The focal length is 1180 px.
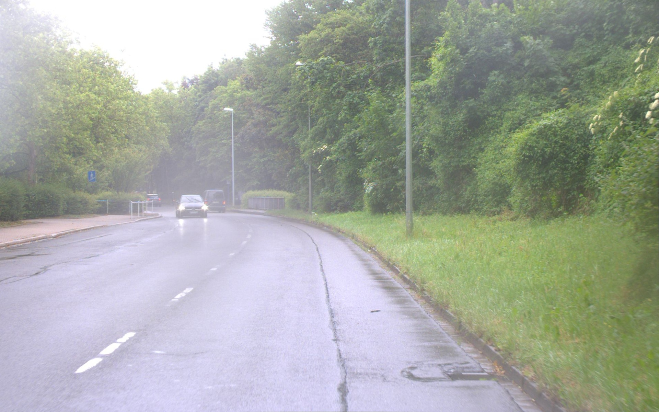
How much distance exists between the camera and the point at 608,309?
1132cm

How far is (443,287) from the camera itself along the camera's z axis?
16.1 m

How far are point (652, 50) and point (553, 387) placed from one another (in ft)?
89.5

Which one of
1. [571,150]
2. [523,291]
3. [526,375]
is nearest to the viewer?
[526,375]

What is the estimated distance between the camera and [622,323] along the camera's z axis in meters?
9.74

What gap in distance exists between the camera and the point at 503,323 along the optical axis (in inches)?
464

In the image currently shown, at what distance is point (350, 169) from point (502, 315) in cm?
4879

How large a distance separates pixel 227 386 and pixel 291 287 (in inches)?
379

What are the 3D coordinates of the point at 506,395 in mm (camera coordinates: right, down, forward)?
(1379, 1477, 9044)

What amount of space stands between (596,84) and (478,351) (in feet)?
95.5

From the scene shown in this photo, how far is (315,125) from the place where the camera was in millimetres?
66978

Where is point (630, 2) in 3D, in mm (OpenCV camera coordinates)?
(10196, -6636, 39505)

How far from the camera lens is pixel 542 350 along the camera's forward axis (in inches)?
376

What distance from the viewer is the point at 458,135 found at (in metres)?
41.1

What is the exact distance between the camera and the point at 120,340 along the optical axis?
1196 cm

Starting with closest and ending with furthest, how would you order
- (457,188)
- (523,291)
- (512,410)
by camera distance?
(512,410) → (523,291) → (457,188)

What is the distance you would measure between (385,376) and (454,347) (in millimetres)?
2033

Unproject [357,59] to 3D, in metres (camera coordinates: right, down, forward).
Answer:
(1.68, -7.91, 66.06)

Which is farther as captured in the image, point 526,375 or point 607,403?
point 526,375

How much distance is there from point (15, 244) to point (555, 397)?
3174 centimetres

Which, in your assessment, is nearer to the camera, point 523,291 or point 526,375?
point 526,375

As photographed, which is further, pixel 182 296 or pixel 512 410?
pixel 182 296

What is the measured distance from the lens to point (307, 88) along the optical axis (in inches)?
2683
